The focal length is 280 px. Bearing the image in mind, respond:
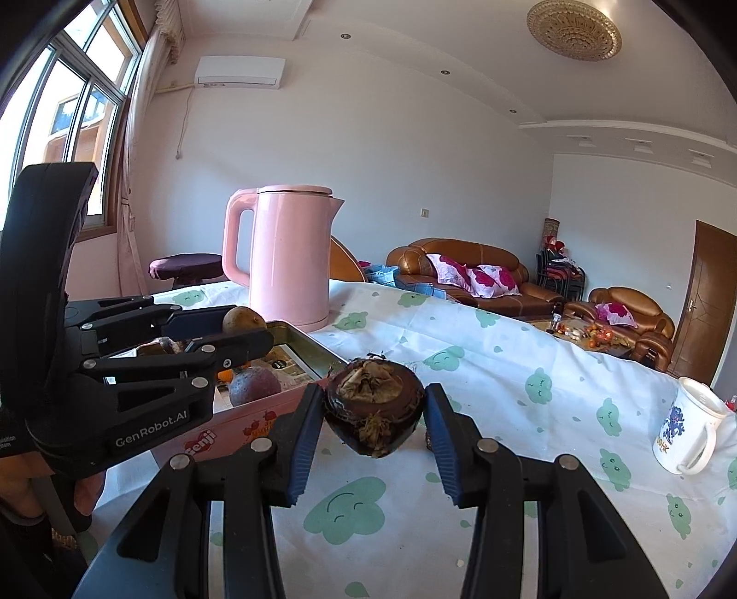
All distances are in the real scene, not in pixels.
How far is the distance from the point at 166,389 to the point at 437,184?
3.242 metres

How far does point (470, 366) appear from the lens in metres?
0.376

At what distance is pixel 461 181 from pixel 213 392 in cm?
347.4

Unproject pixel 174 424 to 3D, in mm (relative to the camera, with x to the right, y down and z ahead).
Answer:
(-73, 40, 80)

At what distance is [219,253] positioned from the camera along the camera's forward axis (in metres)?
2.156

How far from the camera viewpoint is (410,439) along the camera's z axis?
23.9 centimetres

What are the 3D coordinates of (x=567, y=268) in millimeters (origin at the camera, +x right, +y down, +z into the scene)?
(2704, -670, 3190)

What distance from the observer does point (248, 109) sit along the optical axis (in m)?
1.800

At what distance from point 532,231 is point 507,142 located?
1435 millimetres

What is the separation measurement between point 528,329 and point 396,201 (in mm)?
2615

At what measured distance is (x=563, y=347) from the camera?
1.164ft

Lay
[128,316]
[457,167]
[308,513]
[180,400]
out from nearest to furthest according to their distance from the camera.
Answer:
[180,400], [128,316], [308,513], [457,167]

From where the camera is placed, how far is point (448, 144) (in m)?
2.728

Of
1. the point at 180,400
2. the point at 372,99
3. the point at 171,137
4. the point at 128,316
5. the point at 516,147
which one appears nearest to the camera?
the point at 180,400

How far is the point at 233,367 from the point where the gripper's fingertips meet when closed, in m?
0.074

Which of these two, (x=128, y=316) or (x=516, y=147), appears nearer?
(x=128, y=316)

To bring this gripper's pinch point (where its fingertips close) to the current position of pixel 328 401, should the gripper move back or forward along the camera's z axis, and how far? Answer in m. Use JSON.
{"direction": "back", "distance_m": 0.019}

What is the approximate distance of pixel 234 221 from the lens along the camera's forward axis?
413 mm

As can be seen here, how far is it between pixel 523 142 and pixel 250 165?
12.140 feet

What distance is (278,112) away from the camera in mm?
1929

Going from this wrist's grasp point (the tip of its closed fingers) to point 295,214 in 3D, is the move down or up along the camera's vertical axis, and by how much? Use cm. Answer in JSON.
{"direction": "up", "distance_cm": 18.6}

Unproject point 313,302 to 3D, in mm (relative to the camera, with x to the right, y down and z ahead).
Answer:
(-92, -24, 441)

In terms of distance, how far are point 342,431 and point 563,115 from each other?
4252 millimetres

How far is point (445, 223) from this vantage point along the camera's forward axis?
3.036 metres

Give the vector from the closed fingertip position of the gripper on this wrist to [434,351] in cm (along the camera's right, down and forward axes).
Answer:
(9.1, 1.5, 28.1)

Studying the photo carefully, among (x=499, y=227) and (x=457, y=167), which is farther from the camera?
(x=499, y=227)

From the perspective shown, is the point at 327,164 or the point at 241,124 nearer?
the point at 241,124
